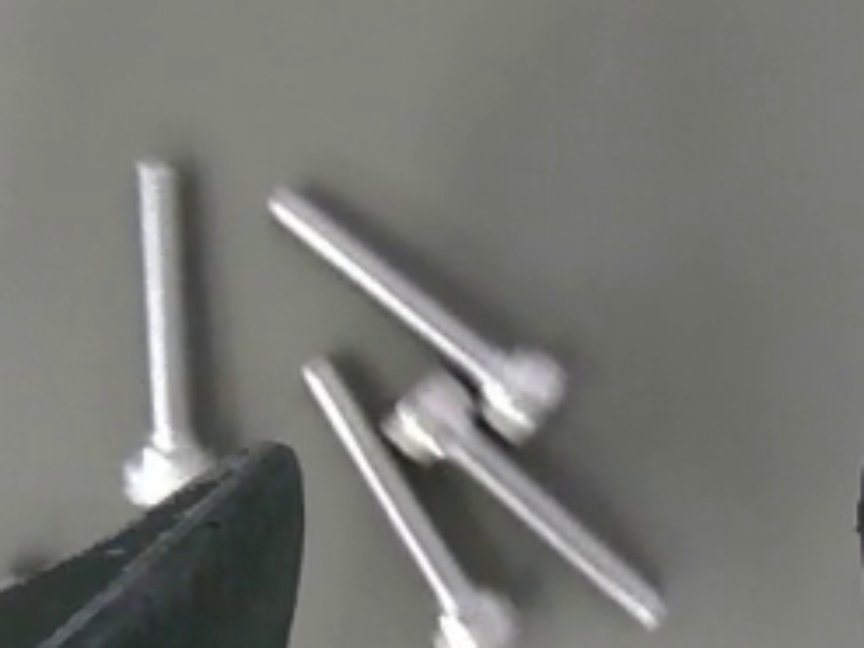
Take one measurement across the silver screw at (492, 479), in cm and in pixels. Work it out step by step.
Real span: about 4.6 cm
Edges: (409, 395), (624, 611)
Span in pixels = sqrt((624 - 409)^2 + (611 - 395)^2) = 305 px
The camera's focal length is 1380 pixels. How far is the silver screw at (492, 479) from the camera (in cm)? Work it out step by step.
Depth = focal length * real span / span in pixels = 1380 * 4.6 / 305 = 20.8 cm
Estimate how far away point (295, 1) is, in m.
0.20
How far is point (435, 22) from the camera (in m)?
0.20
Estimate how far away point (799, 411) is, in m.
0.20
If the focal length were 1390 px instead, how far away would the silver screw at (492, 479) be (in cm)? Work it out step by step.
Depth = focal length * real span / span in pixels = 1390 * 4.6 / 305 = 21.0 cm
